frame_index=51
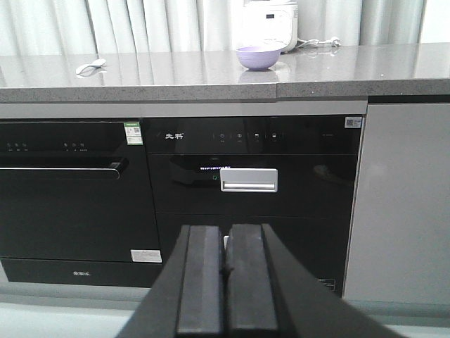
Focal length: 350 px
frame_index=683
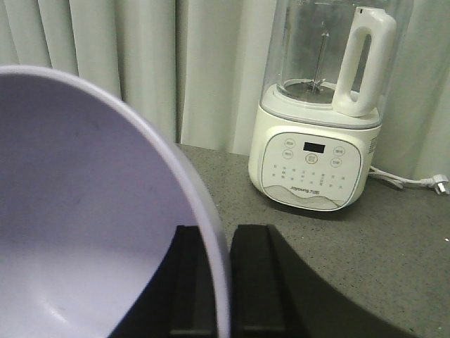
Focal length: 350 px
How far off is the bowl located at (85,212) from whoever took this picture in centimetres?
15.5 centimeters.
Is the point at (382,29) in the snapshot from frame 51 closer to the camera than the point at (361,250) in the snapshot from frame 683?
No.
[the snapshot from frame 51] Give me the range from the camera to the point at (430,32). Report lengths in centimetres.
135.3 centimeters.
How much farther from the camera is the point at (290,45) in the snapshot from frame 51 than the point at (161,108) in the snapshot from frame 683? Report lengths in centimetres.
49.9 centimeters.
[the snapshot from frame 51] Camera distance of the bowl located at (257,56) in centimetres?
97.8 centimeters.
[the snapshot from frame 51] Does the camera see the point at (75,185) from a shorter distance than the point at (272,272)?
No.
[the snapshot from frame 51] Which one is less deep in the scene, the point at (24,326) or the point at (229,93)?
The point at (229,93).
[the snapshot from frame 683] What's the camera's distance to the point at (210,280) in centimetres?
8.5 centimeters.
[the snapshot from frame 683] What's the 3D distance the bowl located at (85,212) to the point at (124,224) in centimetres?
1.9 centimeters.
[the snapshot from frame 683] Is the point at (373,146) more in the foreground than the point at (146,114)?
Yes.
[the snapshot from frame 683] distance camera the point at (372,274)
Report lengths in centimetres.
48.9 centimeters.
